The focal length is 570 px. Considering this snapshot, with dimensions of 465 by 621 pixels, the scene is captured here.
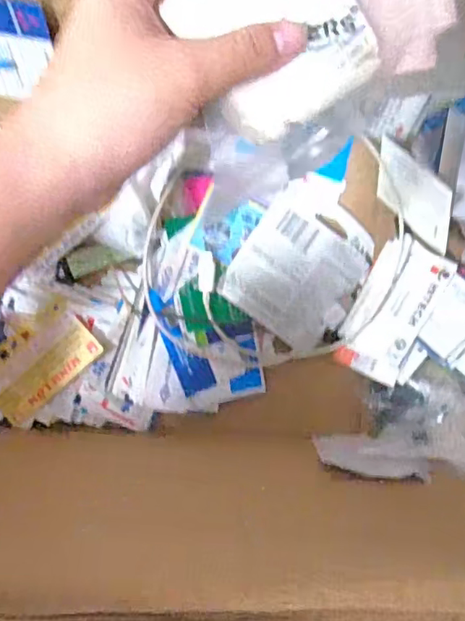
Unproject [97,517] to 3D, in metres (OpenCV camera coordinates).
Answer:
(-0.100, 0.153, 0.420)

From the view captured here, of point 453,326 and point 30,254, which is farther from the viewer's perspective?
point 453,326

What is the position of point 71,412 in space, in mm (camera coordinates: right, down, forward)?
(-118, 76, 422)

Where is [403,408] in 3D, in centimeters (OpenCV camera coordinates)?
(12.5, 7.2, 40.7)

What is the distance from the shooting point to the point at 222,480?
0.432 meters

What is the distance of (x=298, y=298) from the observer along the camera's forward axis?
0.435 metres

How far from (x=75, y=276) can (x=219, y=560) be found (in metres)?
0.237

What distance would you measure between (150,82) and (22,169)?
1.98 inches

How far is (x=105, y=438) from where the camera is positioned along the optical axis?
0.435m

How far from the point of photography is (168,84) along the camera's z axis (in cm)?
19.4

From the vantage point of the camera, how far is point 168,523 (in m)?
0.424

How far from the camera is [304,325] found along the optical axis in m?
0.434

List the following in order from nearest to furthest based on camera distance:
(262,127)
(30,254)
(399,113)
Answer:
(30,254)
(262,127)
(399,113)

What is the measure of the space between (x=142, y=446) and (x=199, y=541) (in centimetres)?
8.2

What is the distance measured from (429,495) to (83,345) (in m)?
0.264

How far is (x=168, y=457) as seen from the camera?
437 mm

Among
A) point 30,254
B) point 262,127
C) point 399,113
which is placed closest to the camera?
point 30,254

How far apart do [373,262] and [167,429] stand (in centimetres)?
20.9

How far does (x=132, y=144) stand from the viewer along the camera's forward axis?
0.641 feet

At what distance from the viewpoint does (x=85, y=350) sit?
16.36 inches

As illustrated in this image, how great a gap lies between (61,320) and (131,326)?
0.050 m

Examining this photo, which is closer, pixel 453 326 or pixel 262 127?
pixel 262 127

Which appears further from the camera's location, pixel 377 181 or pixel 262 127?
pixel 377 181
